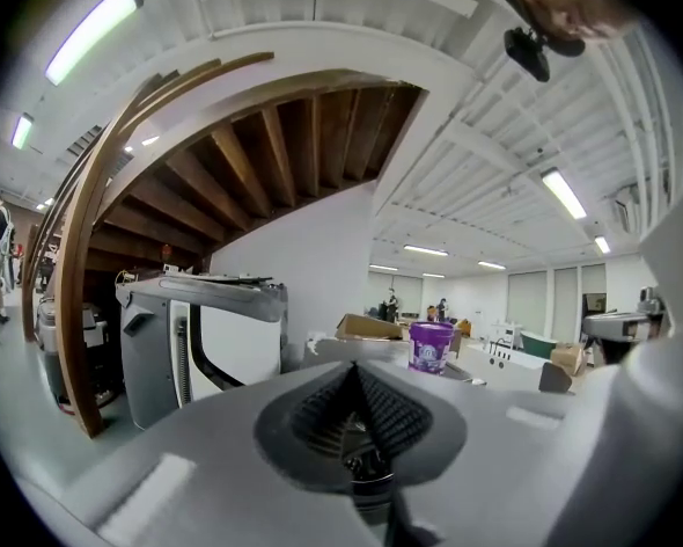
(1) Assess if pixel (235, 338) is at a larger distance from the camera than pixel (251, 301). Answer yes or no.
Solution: No.
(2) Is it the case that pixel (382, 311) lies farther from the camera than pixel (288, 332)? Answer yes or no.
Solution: Yes.
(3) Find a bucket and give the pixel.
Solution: (428, 347)
